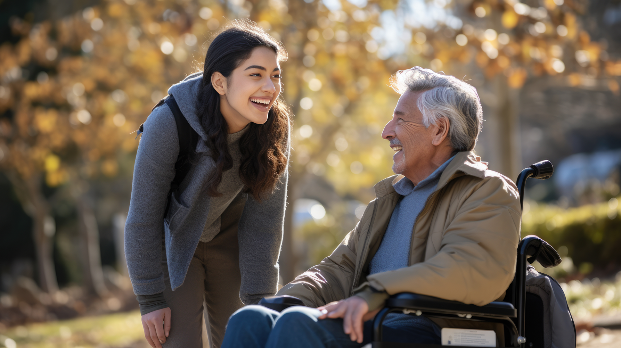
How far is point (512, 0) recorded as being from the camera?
4332 mm

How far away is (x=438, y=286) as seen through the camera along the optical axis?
1.75m

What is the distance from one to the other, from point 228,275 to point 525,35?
3318 millimetres

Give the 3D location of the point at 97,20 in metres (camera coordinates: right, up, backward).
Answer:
(-2.59, 1.87, -6.63)

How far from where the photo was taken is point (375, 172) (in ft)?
30.6

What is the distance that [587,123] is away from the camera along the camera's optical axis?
61.0 ft

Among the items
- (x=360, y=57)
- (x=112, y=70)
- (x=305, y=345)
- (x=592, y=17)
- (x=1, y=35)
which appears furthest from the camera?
(x=592, y=17)

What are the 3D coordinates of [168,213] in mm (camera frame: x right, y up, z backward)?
(-613, -172, -2342)

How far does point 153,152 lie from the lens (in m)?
2.14

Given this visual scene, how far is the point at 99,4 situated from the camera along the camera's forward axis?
780 centimetres

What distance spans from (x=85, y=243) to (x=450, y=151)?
514 inches

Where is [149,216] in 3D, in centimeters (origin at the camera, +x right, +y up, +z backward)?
(-65, -17, -219)

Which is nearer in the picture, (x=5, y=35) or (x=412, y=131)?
(x=412, y=131)

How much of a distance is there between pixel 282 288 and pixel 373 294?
0.57 metres

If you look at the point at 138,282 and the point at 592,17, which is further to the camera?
the point at 592,17

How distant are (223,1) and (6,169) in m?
8.30

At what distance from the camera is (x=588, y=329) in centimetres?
369

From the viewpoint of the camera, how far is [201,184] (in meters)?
2.22

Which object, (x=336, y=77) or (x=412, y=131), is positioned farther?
(x=336, y=77)

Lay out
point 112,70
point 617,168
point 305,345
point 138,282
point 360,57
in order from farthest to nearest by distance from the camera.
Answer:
1. point 617,168
2. point 112,70
3. point 360,57
4. point 138,282
5. point 305,345

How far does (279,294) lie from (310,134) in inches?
205

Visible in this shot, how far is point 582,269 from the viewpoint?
6441 mm

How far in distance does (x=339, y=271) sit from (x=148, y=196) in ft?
2.80
